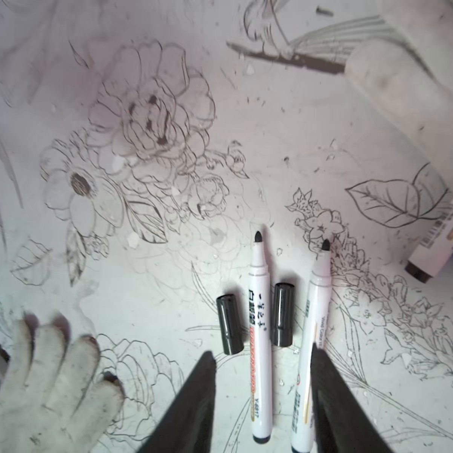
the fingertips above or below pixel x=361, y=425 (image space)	above
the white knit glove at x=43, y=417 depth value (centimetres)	23.0
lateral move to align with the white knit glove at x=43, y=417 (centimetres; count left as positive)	+19.8
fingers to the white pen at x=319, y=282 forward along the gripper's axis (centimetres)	5.4
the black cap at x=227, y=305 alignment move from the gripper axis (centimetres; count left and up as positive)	+2.4, -3.1
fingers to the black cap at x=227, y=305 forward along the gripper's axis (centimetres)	6.2
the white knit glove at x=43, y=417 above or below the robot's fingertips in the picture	below
